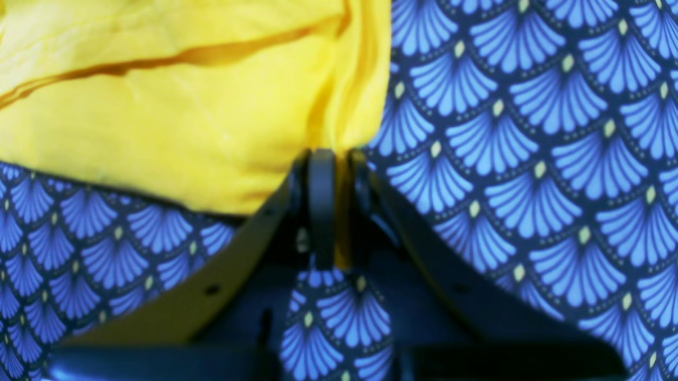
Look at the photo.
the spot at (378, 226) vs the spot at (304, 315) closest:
the spot at (378, 226)
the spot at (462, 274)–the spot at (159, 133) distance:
13.4 cm
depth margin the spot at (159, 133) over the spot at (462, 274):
6.8 cm
